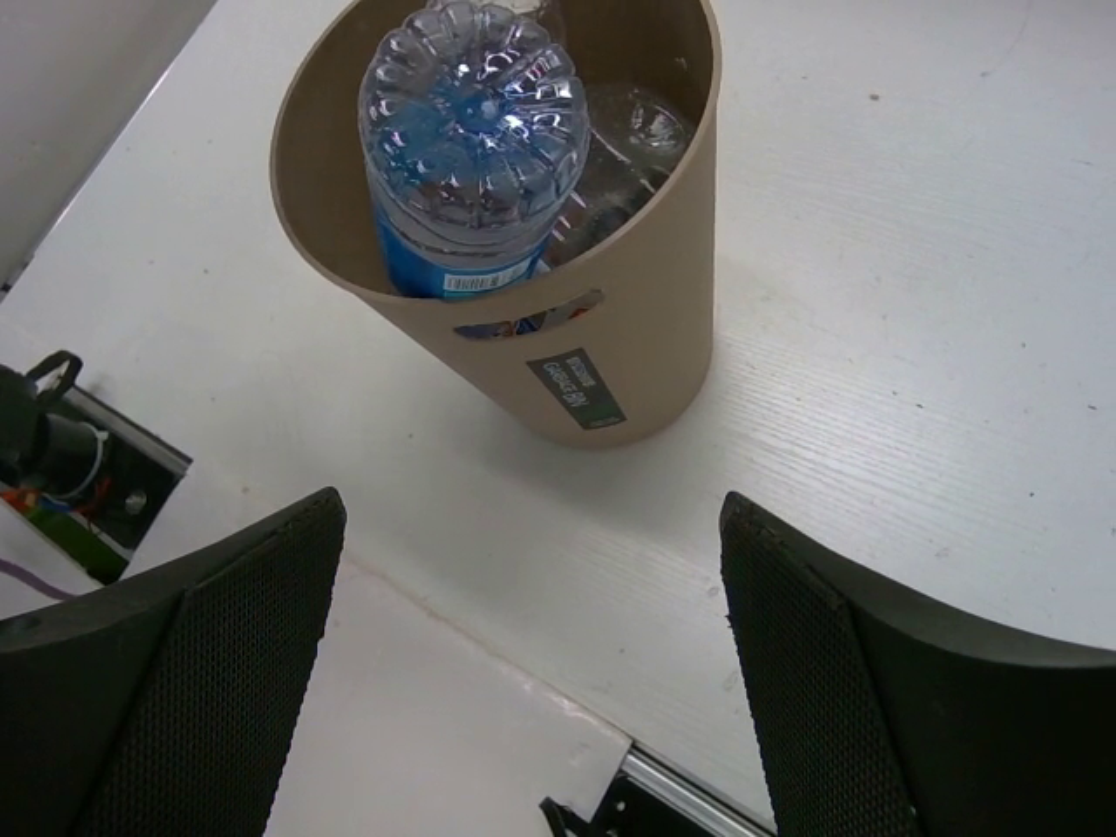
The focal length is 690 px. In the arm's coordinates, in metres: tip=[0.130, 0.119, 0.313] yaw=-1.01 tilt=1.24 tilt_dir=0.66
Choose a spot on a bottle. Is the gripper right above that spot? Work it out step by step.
Bottle: at (475, 112)
Where the gripper would land: (681, 614)
Offset right in the picture ≈ -0.015 m
Offset up in the picture ≈ 0.106 m
Picture right, in the arm's axes = (cos(yaw), sin(yaw)) = (cos(-1.01), sin(-1.01)) = (0.532, -0.847)
Picture up, in the arm's axes = (-sin(yaw), cos(yaw)) = (0.847, 0.532)
Move = offset right × picture right + offset up × picture up = -0.015 × (0.532, -0.847) + 0.106 × (0.847, 0.532) = (0.082, 0.069) m
Goal = tip + move = (0.130, 0.119) + (0.082, 0.069) = (0.212, 0.188) m
Distance to move = √(0.082² + 0.069²) = 0.107 m
Lined up (within 0.02 m)? 0.107 ≥ 0.02, so no
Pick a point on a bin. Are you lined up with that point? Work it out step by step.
Bin: at (602, 379)
Where the gripper would land: (681, 614)
Offset right in the picture ≈ -0.020 m
Offset up in the picture ≈ 0.106 m
Picture right, in the arm's axes = (cos(yaw), sin(yaw)) = (cos(-1.01), sin(-1.01)) = (0.532, -0.847)
Picture up, in the arm's axes = (-sin(yaw), cos(yaw)) = (0.847, 0.532)
Move = offset right × picture right + offset up × picture up = -0.020 × (0.532, -0.847) + 0.106 × (0.847, 0.532) = (0.079, 0.073) m
Goal = tip + move = (0.130, 0.119) + (0.079, 0.073) = (0.209, 0.192) m
Distance to move = √(0.079² + 0.073²) = 0.108 m
Lined up (within 0.02 m)? 0.108 ≥ 0.02, so no
